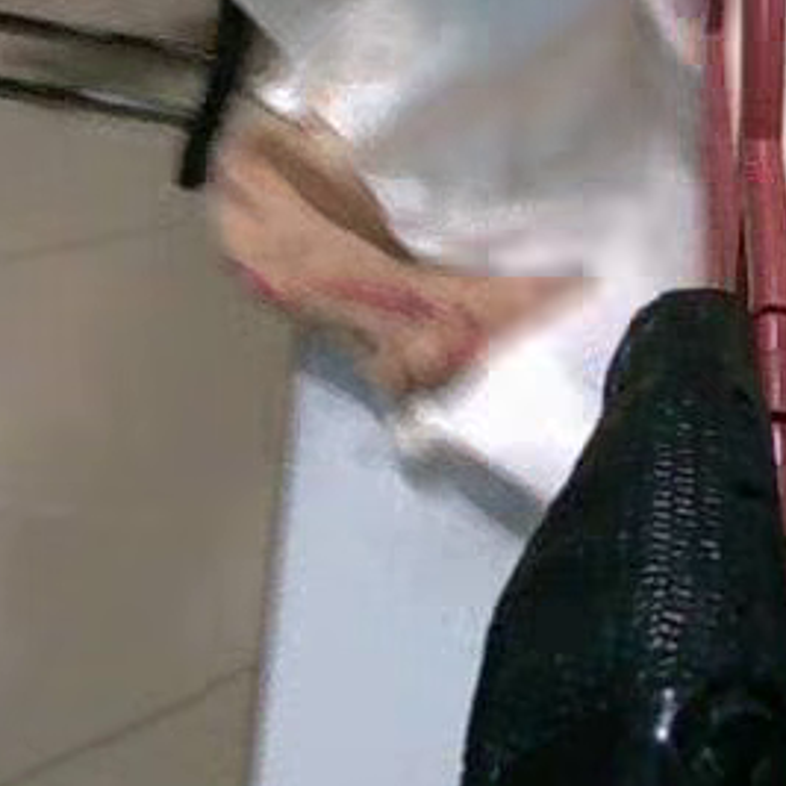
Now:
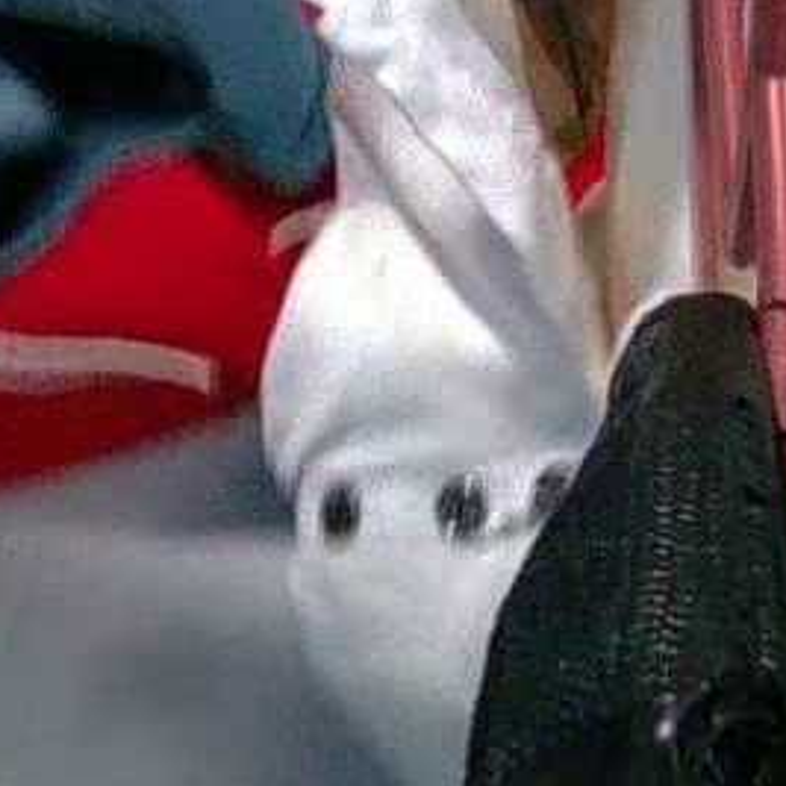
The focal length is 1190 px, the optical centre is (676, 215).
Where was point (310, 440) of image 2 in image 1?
hidden
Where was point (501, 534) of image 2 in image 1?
out of view
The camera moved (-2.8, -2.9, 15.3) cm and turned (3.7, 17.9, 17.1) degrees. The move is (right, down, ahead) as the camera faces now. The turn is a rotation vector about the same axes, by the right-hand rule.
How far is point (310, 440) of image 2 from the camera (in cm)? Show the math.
Match in image 1: hidden, so can't triangulate
Depth ≈ 25.0 cm
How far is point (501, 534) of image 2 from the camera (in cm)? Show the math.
Match in image 1: out of view, so can't triangulate
Depth ≈ 24.0 cm
